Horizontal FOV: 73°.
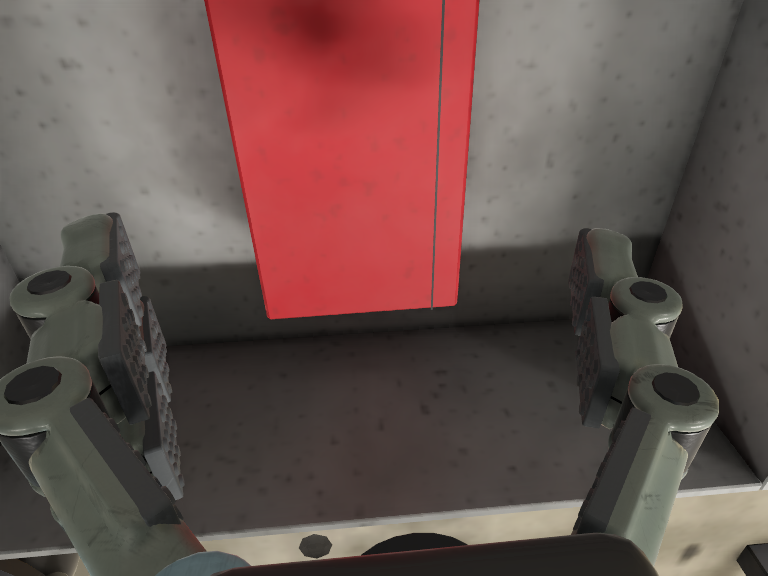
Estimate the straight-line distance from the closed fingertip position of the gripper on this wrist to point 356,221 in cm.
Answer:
7.5

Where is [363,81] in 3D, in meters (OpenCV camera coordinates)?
(-0.007, -0.073, 0.185)

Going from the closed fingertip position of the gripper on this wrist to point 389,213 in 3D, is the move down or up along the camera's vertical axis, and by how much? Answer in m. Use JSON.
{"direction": "up", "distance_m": 0.026}

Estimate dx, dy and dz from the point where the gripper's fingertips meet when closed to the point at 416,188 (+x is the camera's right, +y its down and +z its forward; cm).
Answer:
(1.9, -3.5, 6.5)

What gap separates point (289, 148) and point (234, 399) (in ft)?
0.548

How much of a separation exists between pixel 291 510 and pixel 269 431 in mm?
50

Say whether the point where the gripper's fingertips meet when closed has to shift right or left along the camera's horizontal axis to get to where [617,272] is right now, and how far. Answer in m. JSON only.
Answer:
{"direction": "right", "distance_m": 0.062}

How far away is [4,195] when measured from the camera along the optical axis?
0.274 m

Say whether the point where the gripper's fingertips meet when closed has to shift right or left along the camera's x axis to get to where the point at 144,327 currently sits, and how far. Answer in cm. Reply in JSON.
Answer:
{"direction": "left", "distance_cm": 5.6}

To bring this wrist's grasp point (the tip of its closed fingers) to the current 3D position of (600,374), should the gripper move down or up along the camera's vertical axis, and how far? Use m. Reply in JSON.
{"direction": "down", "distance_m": 0.022}

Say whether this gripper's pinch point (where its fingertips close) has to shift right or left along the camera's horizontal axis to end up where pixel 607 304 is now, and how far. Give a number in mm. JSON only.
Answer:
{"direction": "right", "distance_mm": 55}

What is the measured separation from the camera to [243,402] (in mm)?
301

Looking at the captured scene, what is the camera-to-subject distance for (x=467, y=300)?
1.125ft

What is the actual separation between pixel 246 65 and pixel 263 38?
0.035ft

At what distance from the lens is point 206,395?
0.306 metres

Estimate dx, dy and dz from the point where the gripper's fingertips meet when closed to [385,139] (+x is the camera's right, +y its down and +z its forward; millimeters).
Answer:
(6, -51, 52)

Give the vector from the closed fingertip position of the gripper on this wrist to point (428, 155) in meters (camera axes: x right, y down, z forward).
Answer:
(0.023, -0.046, 0.057)

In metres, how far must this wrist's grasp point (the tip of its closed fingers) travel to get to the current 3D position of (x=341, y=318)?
0.199

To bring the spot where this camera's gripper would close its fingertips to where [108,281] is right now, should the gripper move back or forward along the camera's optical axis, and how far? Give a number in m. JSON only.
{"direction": "back", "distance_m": 0.041}

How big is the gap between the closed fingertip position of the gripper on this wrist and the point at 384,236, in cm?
7.9
